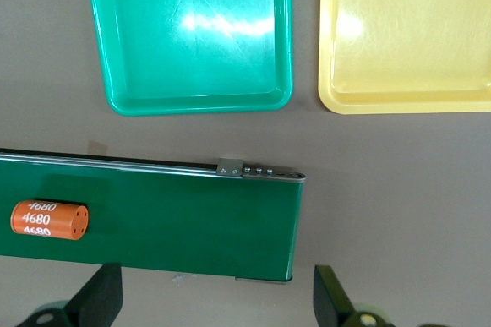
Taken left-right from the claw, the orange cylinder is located 24.9 cm left.
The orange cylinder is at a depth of 42.1 cm.
